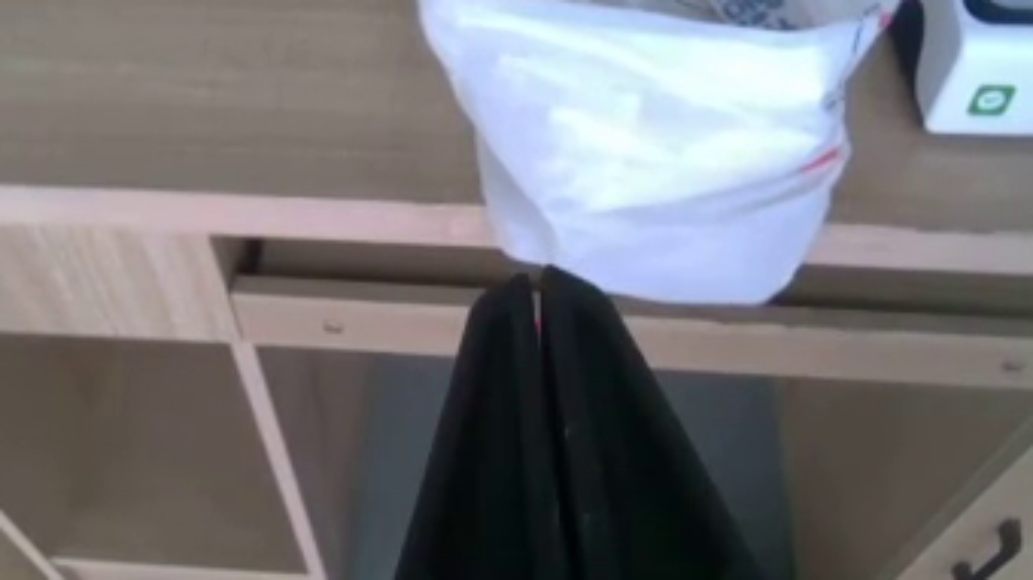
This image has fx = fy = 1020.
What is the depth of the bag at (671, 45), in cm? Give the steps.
True span ~ 17.3 cm
Edge pixels: (429, 45), (870, 45)
Apparent span = 870 - 429 = 441 px
Depth = focal length * true span / apparent span = 1020 * 17.3 / 441 = 40.0 cm
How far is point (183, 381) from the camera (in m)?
1.098
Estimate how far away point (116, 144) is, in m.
0.488
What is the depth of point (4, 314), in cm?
58.5
